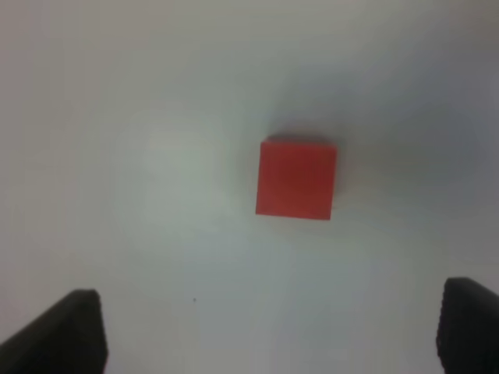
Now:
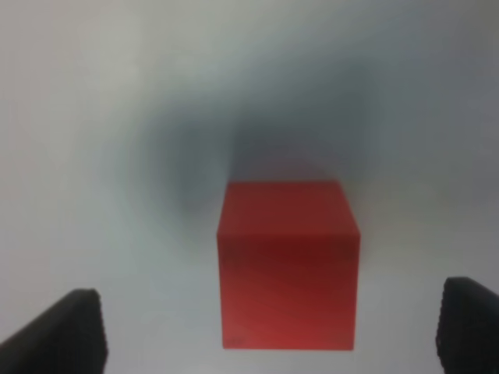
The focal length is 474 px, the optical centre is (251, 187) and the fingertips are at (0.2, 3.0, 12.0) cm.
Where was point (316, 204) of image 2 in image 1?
[312, 144]
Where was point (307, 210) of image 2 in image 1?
[307, 144]
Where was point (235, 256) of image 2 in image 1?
[269, 156]
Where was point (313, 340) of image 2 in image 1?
[306, 211]
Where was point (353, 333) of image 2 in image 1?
[330, 209]
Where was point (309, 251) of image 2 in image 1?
[306, 157]
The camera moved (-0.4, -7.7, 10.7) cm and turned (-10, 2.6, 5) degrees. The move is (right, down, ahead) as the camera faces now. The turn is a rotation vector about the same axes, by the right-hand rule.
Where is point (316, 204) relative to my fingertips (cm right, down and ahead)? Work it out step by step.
Match in image 1: (312, 144)
Lens distortion: small
Without the rotation = (312, 144) rotated by (10, -2.6, -5) degrees = (284, 54)
Shift in y = 54 − 204 = -150 px
Pixels from centre = 54 − 187 = -133 px
Depth = (focal length × move down − pixels from centre × move ahead) / shift = (474 × (-7.7) − (-133) × 10.7) / (-150) = (-3649.8 − (-1423.1)) / (-150) = -2226.7 / (-150) = 14.8 cm
Right of the camera = (x − centre x) × depth / focal length = (316 − 251) × 14.8 / 474 = 2.0 cm
Down from the camera = (y − centre y) × depth / focal length = (204 − 187) × 14.8 / 474 = 0.5 cm
From the fingertips = (right, down, depth) − fingertips = (2.0, 0.5, 14.8) − (0.2, 3.0, 12.0) = (1.8, -2.5, 2.8) cm
Between the fingers? no
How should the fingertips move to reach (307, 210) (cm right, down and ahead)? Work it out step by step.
Match in image 1: (307, 144)
Lens distortion: small
Without the rotation = (307, 144) rotated by (10, -2.6, -5) degrees = (279, 55)
Shift in y = 55 − 210 = -155 px
Pixels from centre = 55 − 187 = -132 px
Depth = (focal length × move down − pixels from centre × move ahead) / shift = (474 × (-7.7) − (-132) × 10.7) / (-155) = (-3649.8 − (-1412.4)) / (-155) = -2237.4 / (-155) = 14.4 cm
Right of the camera = (x − centre x) × depth / focal length = (307 − 251) × 14.4 / 474 = 1.7 cm
Down from the camera = (y − centre y) × depth / focal length = (210 − 187) × 14.4 / 474 = 0.7 cm
From the fingertips = (right, down, depth) − fingertips = (1.7, 0.7, 14.4) − (0.2, 3.0, 12.0) = (1.5, -2.3, 2.4) cm
Between the fingers? no
